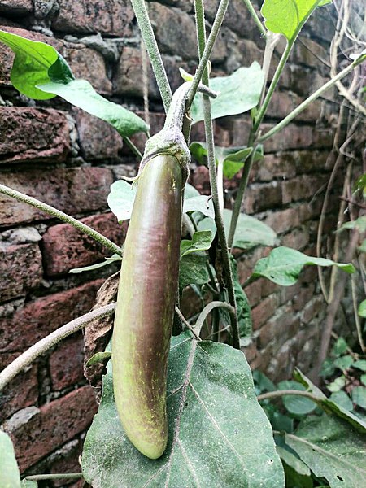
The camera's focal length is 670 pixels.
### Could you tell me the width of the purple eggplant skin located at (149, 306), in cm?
Approx. 3.8 cm

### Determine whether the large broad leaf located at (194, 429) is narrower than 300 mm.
Yes

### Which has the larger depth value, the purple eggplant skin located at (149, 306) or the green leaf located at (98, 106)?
The green leaf

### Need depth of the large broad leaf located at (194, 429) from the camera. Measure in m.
Approx. 0.500 m

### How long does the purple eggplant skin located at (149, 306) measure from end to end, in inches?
Approx. 7.9 in

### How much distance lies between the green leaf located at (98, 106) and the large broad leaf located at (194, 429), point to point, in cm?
Approx. 27.3 cm

